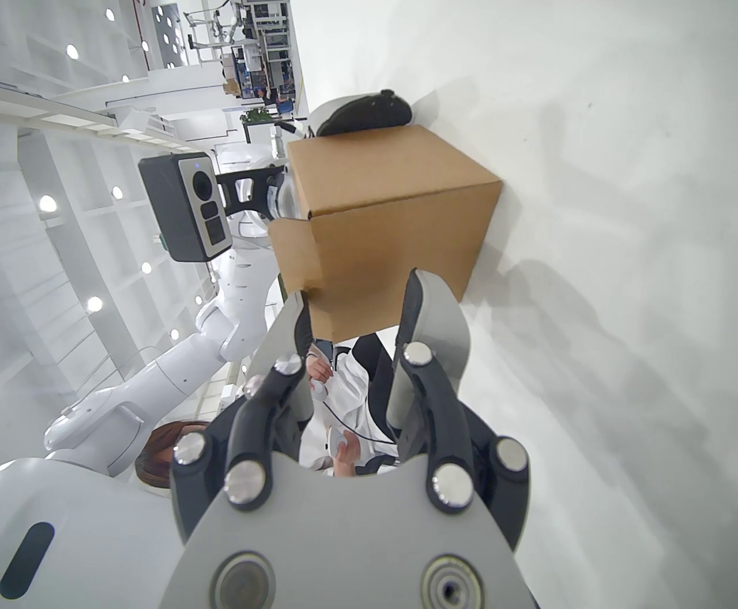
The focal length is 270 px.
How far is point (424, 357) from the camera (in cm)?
8.3
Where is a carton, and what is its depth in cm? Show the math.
Position in the image: (398, 191)
Opposite edges: (275, 252), (500, 190)
Apparent span = √((500 - 275)² + (252 - 190)²) = 233 px
Real span ≈ 9.7 cm
Depth = focal length × real span / apparent span = 270 × 9.7 / 233 = 11.2 cm
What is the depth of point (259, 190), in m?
0.23
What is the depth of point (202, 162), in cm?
18.6
